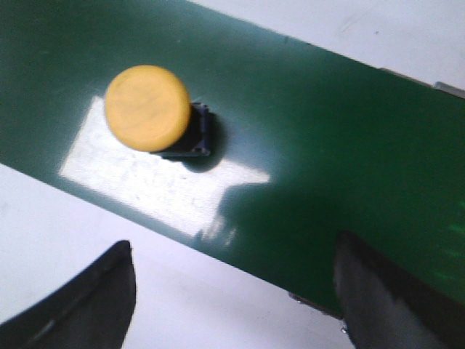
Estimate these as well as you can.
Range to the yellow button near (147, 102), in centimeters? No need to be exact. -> I'd say 14 centimeters.
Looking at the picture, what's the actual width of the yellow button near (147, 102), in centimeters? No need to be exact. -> Somewhere near 3 centimeters.
